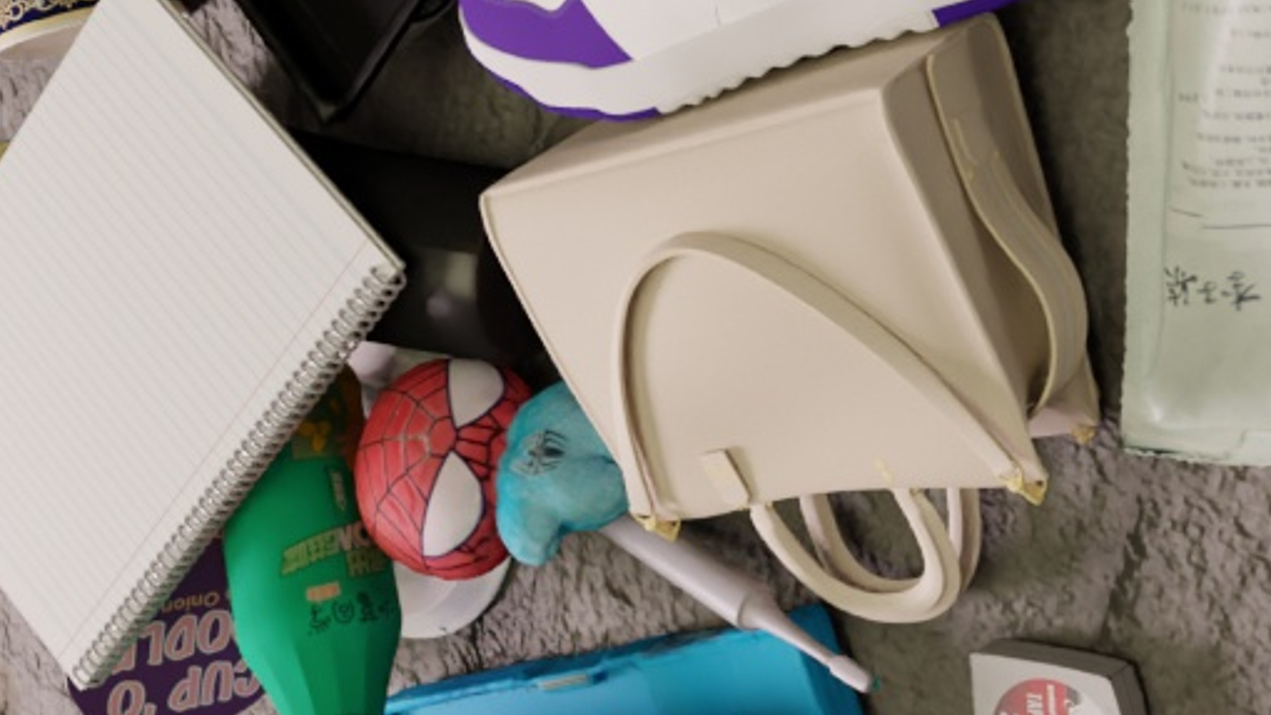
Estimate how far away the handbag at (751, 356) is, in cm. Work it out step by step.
Edge pixels: (734, 90), (902, 625)
True size ≈ 19.2 cm
Size in pixels = √((902 − 734)² + (625 − 90)²) = 561 px
Focal length ≈ 2290 px
Distance from the camera = focal length × true size / size in pixels = 2290 × 19.2 / 561 = 78.4 cm
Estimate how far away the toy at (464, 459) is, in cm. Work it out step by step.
Edge pixels: (353, 473), (619, 473)
True size ≈ 10.3 cm
Size in pixels = 619 − 353 = 266 px
Distance from the camera = focal length × true size / size in pixels = 2290 × 10.3 / 266 = 88.7 cm
